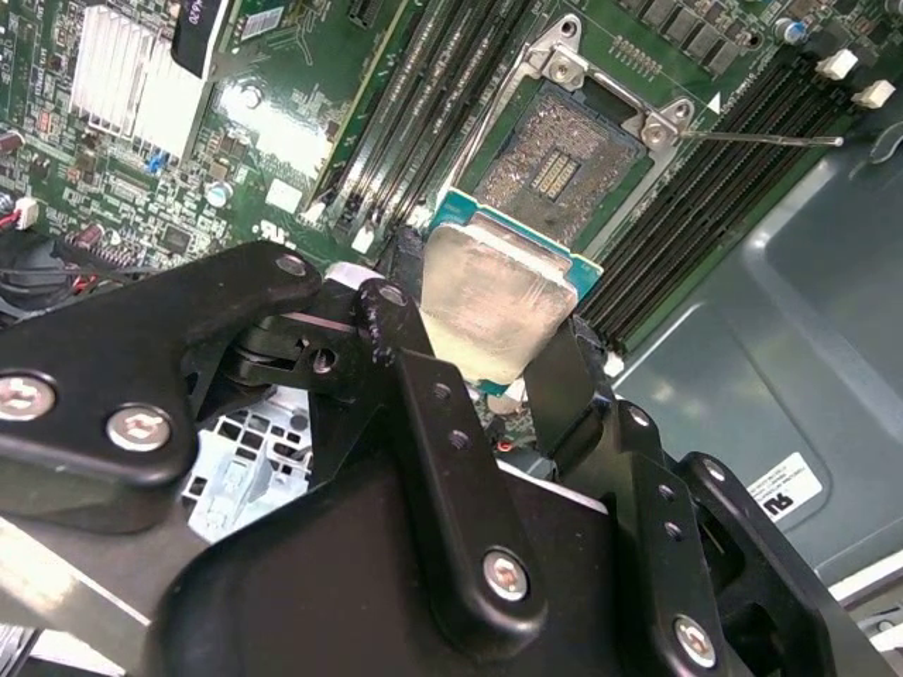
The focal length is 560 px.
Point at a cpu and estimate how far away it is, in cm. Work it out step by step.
Position in the image: (497, 289)
Edges: (422, 260), (552, 334)
Span in pixels = √((552 − 422)² + (334 − 260)²) = 150 px
Real span ≈ 4.1 cm
Depth = focal length × real span / span in pixels = 560 × 4.1 / 150 = 15.3 cm
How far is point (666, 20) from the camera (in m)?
0.200
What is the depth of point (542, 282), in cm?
14.1
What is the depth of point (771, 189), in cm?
23.5
